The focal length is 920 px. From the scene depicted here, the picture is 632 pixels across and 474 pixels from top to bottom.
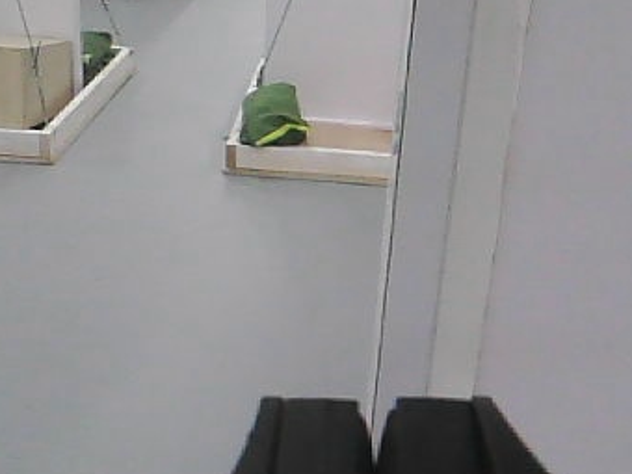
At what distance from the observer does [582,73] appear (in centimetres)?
49.4

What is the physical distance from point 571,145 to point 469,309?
0.116 meters

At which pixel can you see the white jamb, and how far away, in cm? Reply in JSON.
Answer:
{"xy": [461, 99], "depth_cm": 49.9}

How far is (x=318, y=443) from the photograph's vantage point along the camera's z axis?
101 mm

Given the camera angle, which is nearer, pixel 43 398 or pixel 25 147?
pixel 43 398

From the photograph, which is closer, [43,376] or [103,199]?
[43,376]

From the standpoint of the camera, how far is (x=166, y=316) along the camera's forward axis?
1.978 m

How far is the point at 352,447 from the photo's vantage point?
0.328ft

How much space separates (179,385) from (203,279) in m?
0.438

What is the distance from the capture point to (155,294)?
6.762 feet

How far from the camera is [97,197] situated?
2554 millimetres

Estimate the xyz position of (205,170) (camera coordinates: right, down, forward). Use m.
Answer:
(-0.335, -0.202, 2.817)

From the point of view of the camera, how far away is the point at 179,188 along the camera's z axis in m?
2.663

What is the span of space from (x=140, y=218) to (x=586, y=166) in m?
2.031

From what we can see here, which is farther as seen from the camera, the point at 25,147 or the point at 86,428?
the point at 25,147

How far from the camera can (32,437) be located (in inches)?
62.10

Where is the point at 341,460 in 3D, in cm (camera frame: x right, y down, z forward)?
(0.3, 2.4, 9.7)

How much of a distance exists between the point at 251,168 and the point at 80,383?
47.58 inches
